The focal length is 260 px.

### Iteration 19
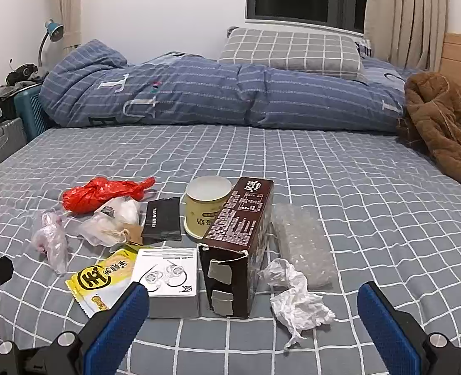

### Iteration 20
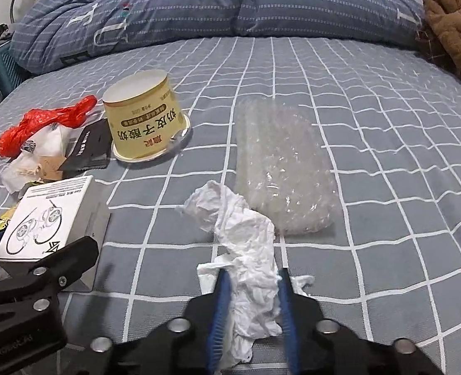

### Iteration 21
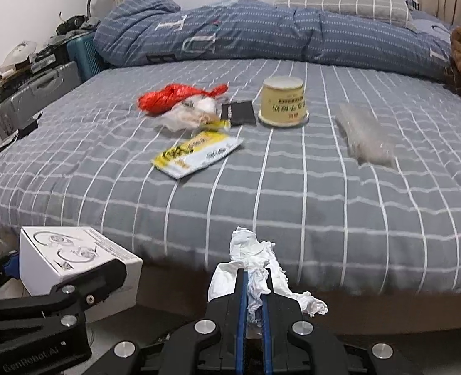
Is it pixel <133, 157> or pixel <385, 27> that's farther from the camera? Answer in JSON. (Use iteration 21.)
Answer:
{"result": "pixel <385, 27>"}
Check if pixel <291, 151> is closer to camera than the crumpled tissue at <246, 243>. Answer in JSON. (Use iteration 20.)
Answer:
{"result": false}
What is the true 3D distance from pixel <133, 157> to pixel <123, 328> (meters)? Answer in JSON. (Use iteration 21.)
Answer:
{"result_m": 0.580}
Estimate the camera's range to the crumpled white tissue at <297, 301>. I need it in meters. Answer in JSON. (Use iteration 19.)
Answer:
{"result_m": 0.224}
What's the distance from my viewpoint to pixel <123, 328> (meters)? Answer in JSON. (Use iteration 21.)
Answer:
{"result_m": 0.651}
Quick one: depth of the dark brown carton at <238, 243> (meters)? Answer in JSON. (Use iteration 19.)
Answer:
{"result_m": 0.215}
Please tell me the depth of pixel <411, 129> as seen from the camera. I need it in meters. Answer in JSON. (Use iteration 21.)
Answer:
{"result_m": 0.387}
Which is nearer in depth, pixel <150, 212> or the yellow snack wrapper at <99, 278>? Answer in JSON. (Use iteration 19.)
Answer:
{"result": "yellow snack wrapper at <99, 278>"}
